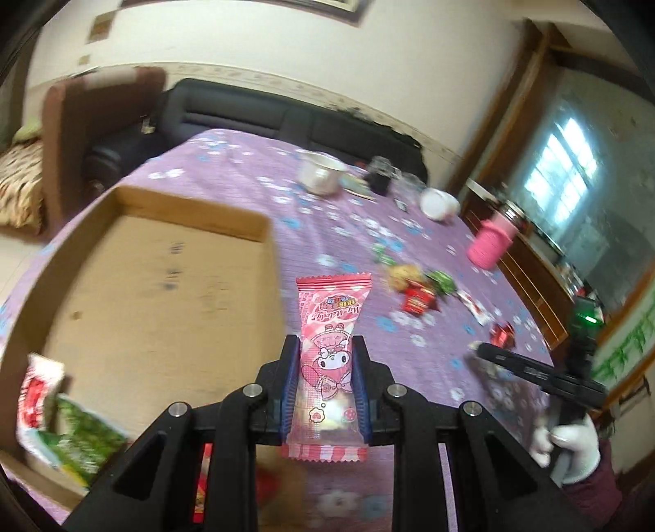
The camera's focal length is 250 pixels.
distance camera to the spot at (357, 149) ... 140.3 cm
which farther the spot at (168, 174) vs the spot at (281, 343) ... the spot at (168, 174)
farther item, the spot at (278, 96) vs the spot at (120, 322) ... the spot at (278, 96)
